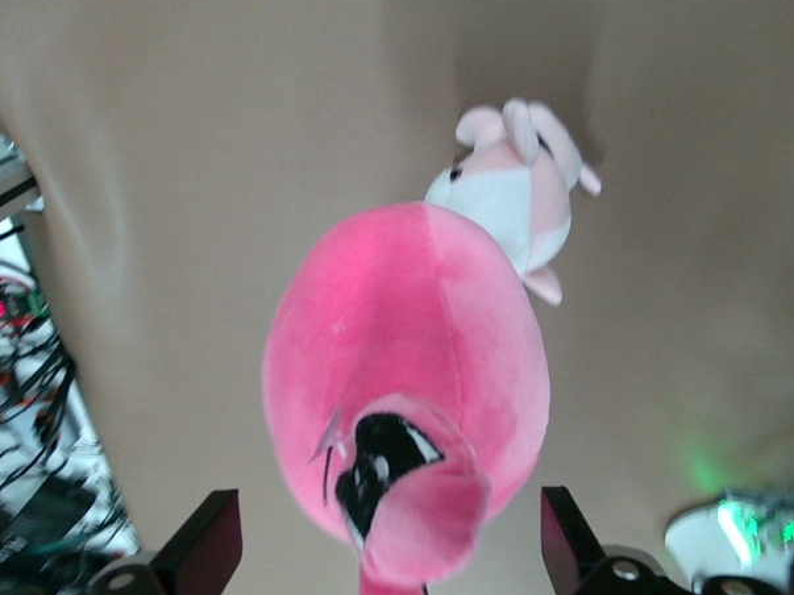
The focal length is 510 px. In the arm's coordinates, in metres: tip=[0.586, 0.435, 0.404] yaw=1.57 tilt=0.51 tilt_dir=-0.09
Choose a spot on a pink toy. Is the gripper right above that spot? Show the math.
Pink toy: pixel (408, 383)
Going straight down, the gripper lands at: (391, 495)
Gap right in the picture ≈ 0.005 m
Gap up in the picture ≈ 0.028 m
Picture right, in the arm's axes = (cos(yaw), sin(yaw)) = (cos(1.57), sin(1.57)) = (0.001, 1.000)
Picture up, in the arm's axes = (-sin(yaw), cos(yaw)) = (-1.000, 0.001)
Move = gap right × picture right + gap up × picture up = 0.005 × (0.001, 1.000) + 0.028 × (-1.000, 0.001) = (-0.028, 0.005) m
New position = tip + move = (0.586, 0.435) + (-0.028, 0.005) = (0.558, 0.440) m
Distance to move = √((-0.028)² + 0.005²) = 0.028 m
Lined up (within 0.02 m)? 0.028 ≥ 0.02, so no
